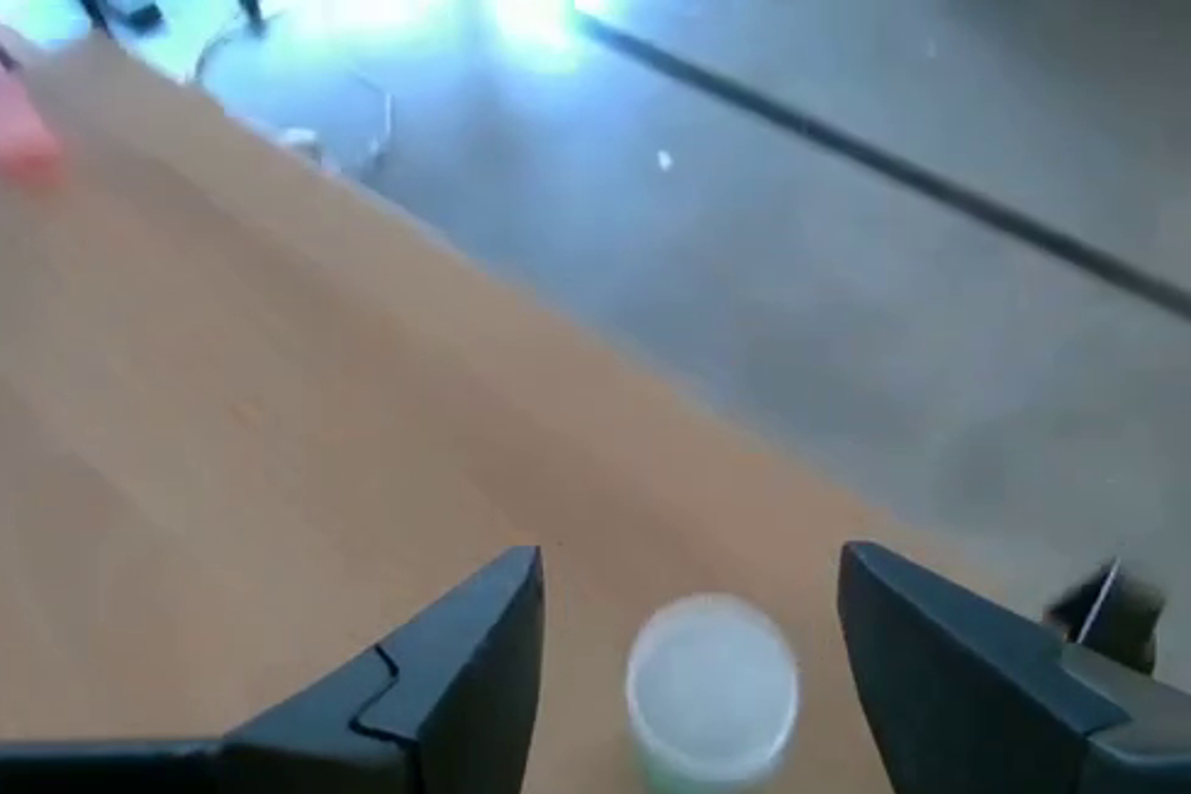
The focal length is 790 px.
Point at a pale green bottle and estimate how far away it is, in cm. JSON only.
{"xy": [712, 697], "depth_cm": 11.9}
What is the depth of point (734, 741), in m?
0.12
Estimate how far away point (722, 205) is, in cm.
165.0
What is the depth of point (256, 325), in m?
0.23
